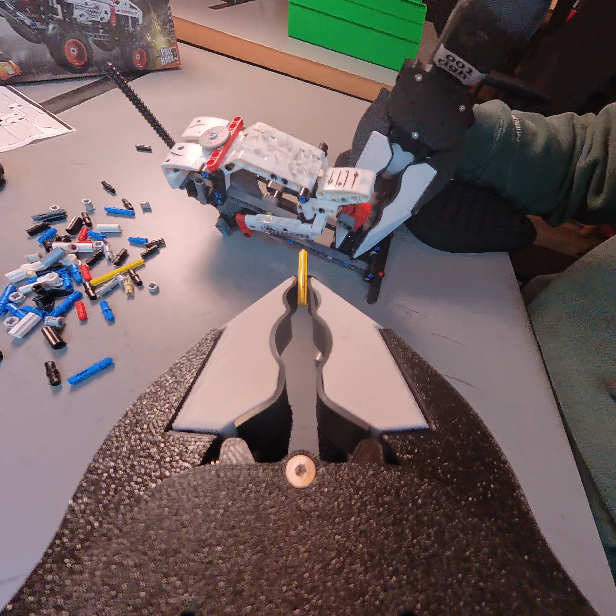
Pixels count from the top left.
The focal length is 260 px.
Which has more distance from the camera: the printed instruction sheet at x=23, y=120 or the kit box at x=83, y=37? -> kit box
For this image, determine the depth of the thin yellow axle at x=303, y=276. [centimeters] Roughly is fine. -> 14
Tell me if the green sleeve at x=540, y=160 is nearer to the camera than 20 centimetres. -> No
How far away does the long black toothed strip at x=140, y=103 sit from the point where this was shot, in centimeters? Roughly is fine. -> 20
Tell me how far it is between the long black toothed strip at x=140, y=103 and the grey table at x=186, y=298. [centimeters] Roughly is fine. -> 15
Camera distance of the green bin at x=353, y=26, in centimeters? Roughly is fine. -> 54
